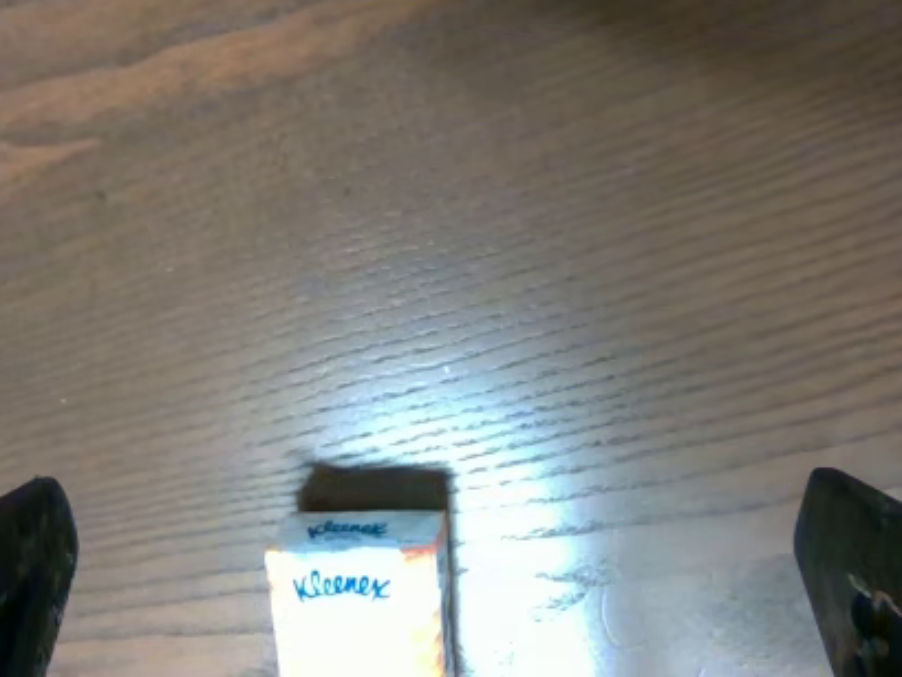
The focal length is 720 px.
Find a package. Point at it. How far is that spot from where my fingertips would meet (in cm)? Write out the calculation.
Where the fingertips would meet: at (421, 540), depth ≈ 9.5 cm
Package: at (358, 563), depth ≈ 20.9 cm
Forward = object depth - fingertip depth = 20.9 - 9.5 = 11.4 cm
Right of the fingertips ≈ -1.9 cm
Down from the fingertips ≈ 4.9 cm
Distance = sqrt(forward^2 + right^2 + down^2) = sqrt(11.4^2 + (-1.9)^2 + 4.9^2) = 12.6 cm
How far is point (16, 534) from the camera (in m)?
0.081
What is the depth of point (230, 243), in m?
0.227
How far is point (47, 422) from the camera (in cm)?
24.9
